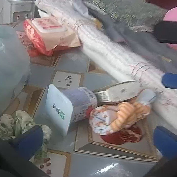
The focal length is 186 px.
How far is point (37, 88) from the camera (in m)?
0.335
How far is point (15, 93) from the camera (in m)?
0.274
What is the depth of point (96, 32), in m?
0.479
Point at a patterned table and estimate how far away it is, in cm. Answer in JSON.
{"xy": [111, 161], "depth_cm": 24.3}
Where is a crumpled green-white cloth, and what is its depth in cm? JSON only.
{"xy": [14, 126], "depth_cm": 22.2}
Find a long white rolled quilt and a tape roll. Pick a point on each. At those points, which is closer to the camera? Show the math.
Long white rolled quilt: at (121, 54), depth ~ 42.0 cm
Tape roll: at (121, 90), depth ~ 28.6 cm
Depths: 28.6 < 42.0
Closer to the camera: tape roll
